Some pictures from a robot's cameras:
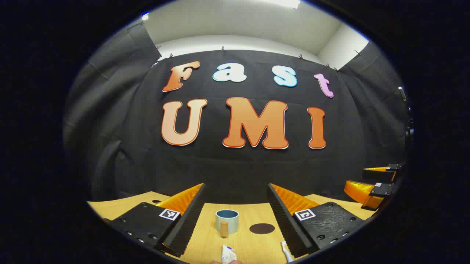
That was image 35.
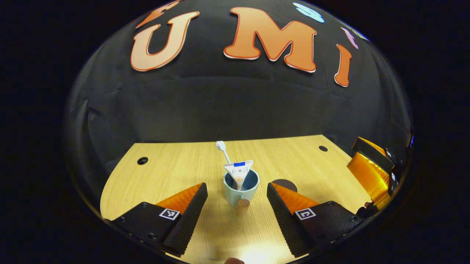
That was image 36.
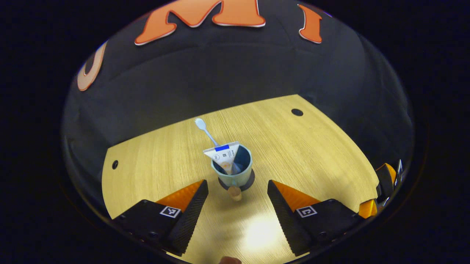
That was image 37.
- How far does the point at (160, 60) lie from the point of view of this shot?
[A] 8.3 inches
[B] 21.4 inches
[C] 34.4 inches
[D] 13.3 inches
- [A]
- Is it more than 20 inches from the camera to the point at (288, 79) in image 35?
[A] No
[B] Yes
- [B]
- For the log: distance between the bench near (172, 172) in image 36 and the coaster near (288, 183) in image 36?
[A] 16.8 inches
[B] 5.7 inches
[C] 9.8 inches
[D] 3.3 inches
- [A]
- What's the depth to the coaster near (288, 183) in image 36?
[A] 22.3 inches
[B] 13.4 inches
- [B]
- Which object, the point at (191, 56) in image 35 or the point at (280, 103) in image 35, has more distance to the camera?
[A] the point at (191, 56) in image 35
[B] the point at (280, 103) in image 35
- [A]
